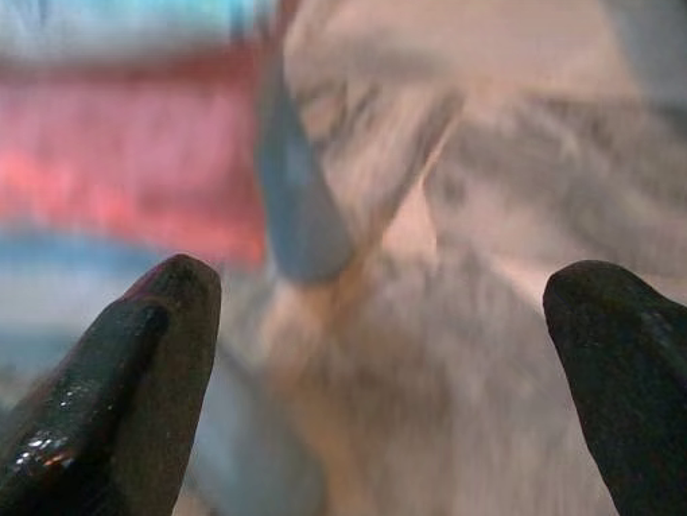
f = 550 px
Of point (464, 286) and point (497, 394), the camera is closer to point (497, 394).
Point (617, 94) is farther from the camera than point (33, 252) by 0.556 meters.
Of point (447, 66) and point (446, 163), the one farther from the camera is point (447, 66).
In camera coordinates, point (679, 465) has a depth of 0.065 meters.
From point (33, 252) to point (447, 66) it is 0.747 meters.
